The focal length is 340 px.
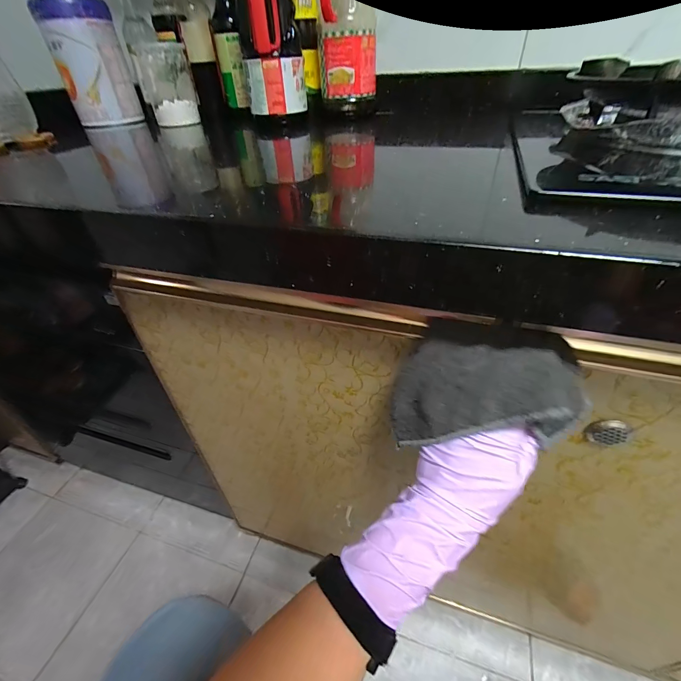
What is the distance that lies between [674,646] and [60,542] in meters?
1.309

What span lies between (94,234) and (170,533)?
952mm

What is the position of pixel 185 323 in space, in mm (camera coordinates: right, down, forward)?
(-179, -20, 396)

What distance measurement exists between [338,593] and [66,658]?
2.808ft

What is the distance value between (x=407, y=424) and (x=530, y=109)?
0.627 meters

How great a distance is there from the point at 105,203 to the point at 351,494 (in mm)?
838

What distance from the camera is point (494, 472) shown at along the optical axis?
0.254 meters

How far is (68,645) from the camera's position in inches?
28.37

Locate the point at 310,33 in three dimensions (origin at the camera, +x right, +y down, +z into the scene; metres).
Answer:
(-0.053, -0.534, 0.597)

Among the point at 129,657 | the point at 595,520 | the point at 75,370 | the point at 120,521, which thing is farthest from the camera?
the point at 75,370

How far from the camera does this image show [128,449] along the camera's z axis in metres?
1.039

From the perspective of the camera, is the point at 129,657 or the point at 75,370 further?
the point at 75,370

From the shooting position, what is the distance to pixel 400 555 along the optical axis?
0.812ft

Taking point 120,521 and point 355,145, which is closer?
point 355,145

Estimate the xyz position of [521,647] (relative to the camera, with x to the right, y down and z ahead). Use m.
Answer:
(0.358, 0.607, 0.677)

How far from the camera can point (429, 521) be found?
0.257 metres

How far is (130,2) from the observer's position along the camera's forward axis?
0.650m

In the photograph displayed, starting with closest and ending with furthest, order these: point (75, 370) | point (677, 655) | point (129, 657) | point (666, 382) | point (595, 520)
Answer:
point (666, 382) < point (129, 657) < point (595, 520) < point (677, 655) < point (75, 370)

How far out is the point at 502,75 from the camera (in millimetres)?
589

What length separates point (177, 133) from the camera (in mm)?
675

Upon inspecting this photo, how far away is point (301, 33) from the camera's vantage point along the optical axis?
59.0 cm

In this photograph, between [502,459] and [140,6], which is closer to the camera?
[502,459]

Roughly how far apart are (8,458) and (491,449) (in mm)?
1426
